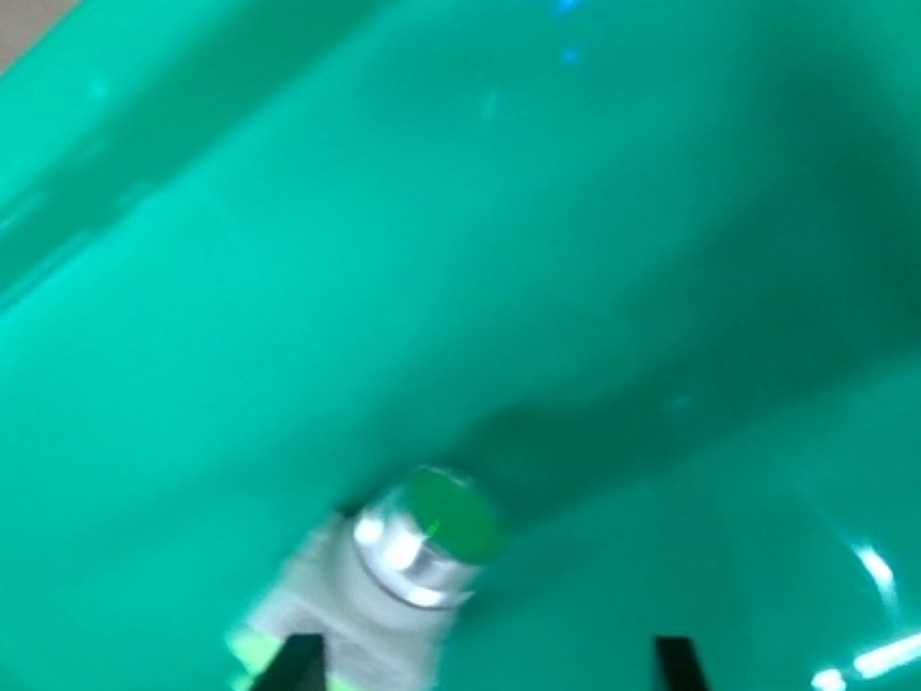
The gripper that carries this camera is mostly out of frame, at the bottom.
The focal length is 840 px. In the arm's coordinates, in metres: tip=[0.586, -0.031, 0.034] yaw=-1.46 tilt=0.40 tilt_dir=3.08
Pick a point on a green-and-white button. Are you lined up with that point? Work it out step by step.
Green-and-white button: pixel (397, 577)
Where the gripper would land: (509, 535)
Gap right in the picture: about -0.023 m
Gap up in the picture: about 0.006 m (measured in the arm's xy plane; from this camera angle, the point appears below the landing spot)
Picture right, in the arm's axes = (cos(yaw), sin(yaw)) = (cos(-1.46), sin(-1.46)) = (0.111, -0.994)
Picture up, in the arm's axes = (-sin(yaw), cos(yaw)) = (0.994, 0.111)
Move = gap right * picture right + gap up * picture up = -0.023 * (0.111, -0.994) + 0.006 * (0.994, 0.111) = (0.003, 0.024) m
New position = tip + move = (0.586, -0.031) + (0.003, 0.024) = (0.589, -0.007) m
Length of the move = sqrt(0.003^2 + 0.024^2) = 0.024 m
Lined up (within 0.02 m)? 0.024 >= 0.02, so no
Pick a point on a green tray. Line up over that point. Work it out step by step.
Green tray: pixel (753, 158)
Where the gripper would land: (509, 535)
Gap right in the picture: about 0.049 m
Gap up in the picture: about 0.090 m
Picture right, in the arm's axes = (cos(yaw), sin(yaw)) = (cos(-1.46), sin(-1.46)) = (0.111, -0.994)
Picture up, in the arm's axes = (-sin(yaw), cos(yaw)) = (0.994, 0.111)
Move = gap right * picture right + gap up * picture up = 0.049 * (0.111, -0.994) + 0.090 * (0.994, 0.111) = (0.095, -0.039) m
New position = tip + move = (0.586, -0.031) + (0.095, -0.039) = (0.681, -0.070) m
Length of the move = sqrt(0.095^2 + (-0.039)^2) = 0.103 m
Lined up already (within 0.02 m)? 0.103 >= 0.02, so no
